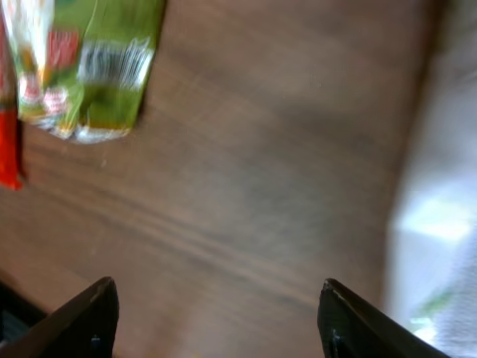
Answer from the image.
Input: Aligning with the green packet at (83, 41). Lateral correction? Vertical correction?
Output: I'd say 2.2 in left and 2.7 in up.
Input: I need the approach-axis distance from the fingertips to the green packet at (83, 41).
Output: Close to 2.9 in.
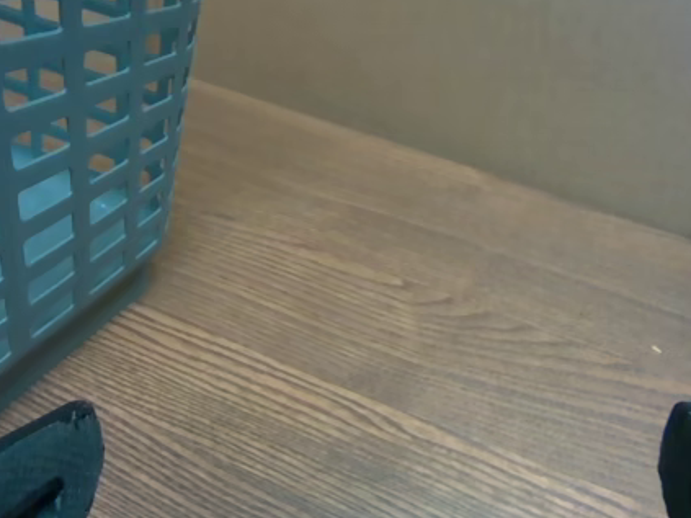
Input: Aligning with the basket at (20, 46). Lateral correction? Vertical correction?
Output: I'd say 4.5 in left and 2.2 in up.
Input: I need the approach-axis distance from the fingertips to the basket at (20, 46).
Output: Close to 4.4 in.
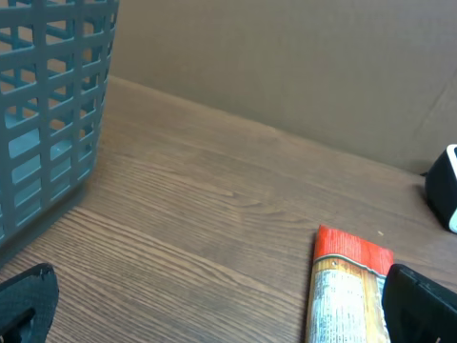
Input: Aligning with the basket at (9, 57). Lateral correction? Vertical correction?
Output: I'd say 4.5 in left and 2.1 in up.
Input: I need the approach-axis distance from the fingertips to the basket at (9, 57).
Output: Close to 4.4 in.
